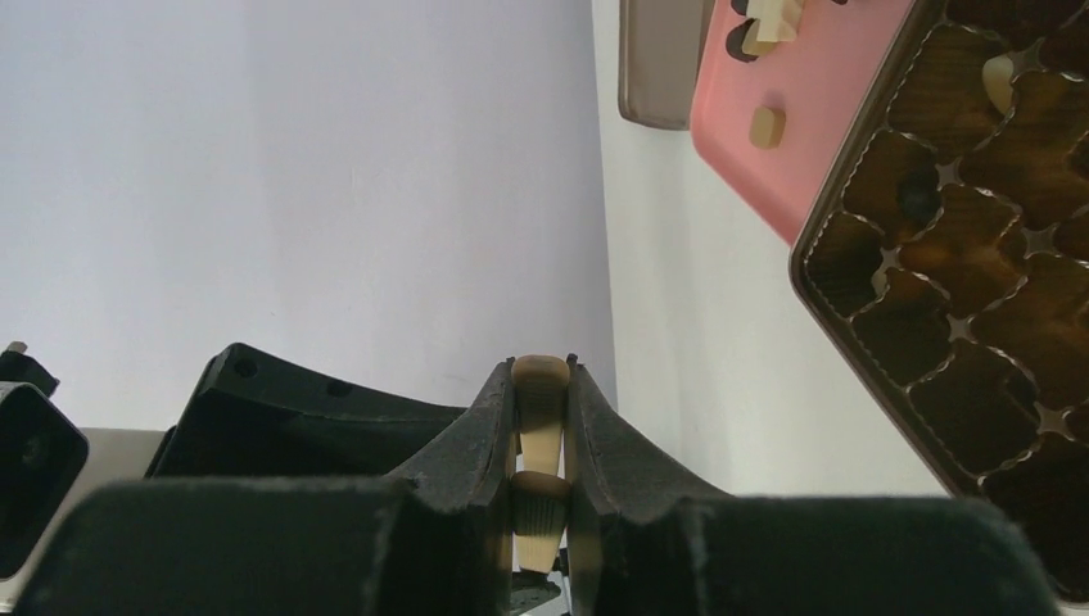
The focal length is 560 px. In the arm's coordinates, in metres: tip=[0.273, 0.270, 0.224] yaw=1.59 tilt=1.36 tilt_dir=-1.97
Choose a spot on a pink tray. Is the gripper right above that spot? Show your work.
Pink tray: at (810, 77)
Going straight down, the gripper lands at: (1073, 300)
Gap right in the picture ≈ -0.203 m
Gap up in the picture ≈ 0.053 m
Picture right, in the arm's axes = (cos(yaw), sin(yaw)) = (cos(1.59), sin(1.59)) = (-0.019, 1.000)
Picture up, in the arm's axes = (-sin(yaw), cos(yaw)) = (-1.000, -0.019)
Move = gap right × picture right + gap up × picture up = -0.203 × (-0.019, 1.000) + 0.053 × (-1.000, -0.019) = (-0.049, -0.204) m
Target = tip + move = (0.273, 0.270) + (-0.049, -0.204) = (0.224, 0.066) m
Length of the move = √((-0.049)² + (-0.204)²) = 0.210 m
Lined up (within 0.02 m)? 0.210 ≥ 0.02, so no
